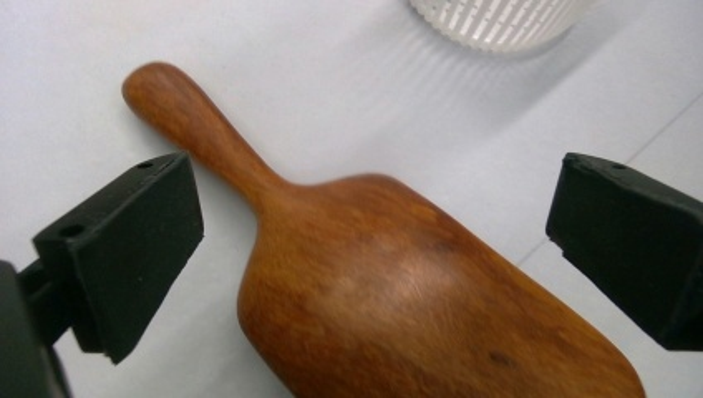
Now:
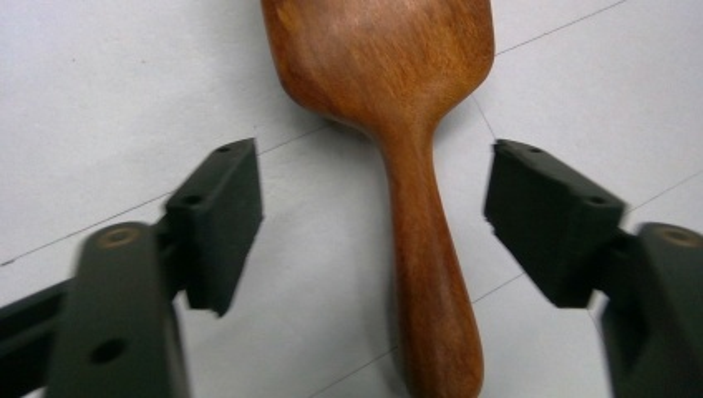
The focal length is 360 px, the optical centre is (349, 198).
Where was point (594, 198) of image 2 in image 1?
on the gripper
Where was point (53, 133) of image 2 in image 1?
out of view
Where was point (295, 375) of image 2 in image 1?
out of view
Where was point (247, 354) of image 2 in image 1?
out of view
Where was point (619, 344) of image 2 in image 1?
on the gripper
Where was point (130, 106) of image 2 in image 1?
out of view
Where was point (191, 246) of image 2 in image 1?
on the gripper
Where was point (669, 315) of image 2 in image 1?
on the gripper
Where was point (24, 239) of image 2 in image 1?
out of view
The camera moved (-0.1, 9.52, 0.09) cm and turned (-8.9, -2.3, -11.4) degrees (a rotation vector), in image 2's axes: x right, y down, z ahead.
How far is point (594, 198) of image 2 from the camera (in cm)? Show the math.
Same point in image 1: it moves with the camera, so can't triangulate
Depth by eye: about 7.6 cm
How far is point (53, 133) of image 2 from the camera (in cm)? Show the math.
Same point in image 1: out of view, so can't triangulate
Depth by eye: about 13.7 cm
